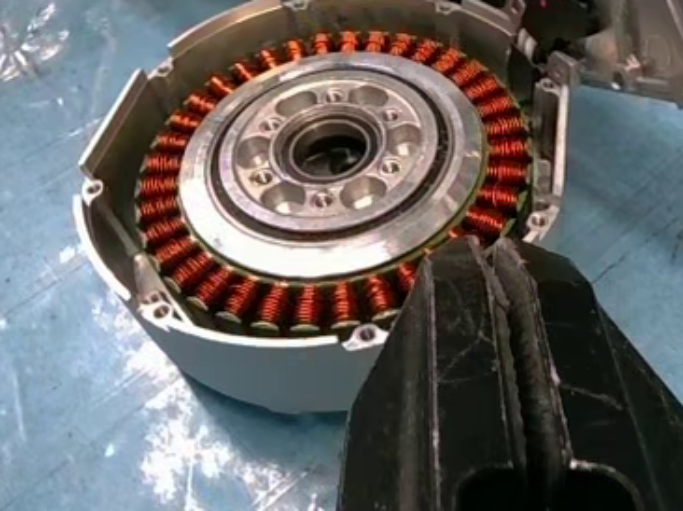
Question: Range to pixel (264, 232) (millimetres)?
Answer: 133

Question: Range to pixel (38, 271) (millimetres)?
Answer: 180

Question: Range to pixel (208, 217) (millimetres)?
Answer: 136

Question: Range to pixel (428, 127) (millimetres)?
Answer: 140

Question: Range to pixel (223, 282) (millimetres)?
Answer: 128

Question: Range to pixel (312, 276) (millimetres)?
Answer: 125

